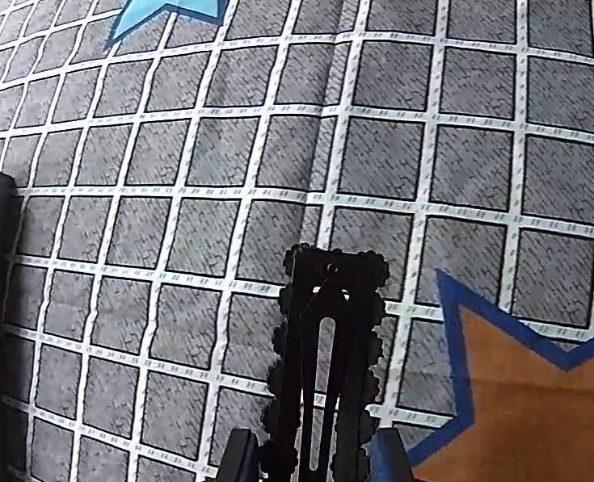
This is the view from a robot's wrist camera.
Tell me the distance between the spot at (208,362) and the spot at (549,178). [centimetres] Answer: 17.0
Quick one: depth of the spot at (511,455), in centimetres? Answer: 16.9
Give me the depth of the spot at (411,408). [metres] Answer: 0.186
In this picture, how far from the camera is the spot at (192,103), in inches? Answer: 10.0
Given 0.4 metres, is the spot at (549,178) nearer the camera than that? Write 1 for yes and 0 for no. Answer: 1
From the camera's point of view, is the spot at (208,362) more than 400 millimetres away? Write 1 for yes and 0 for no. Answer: 0
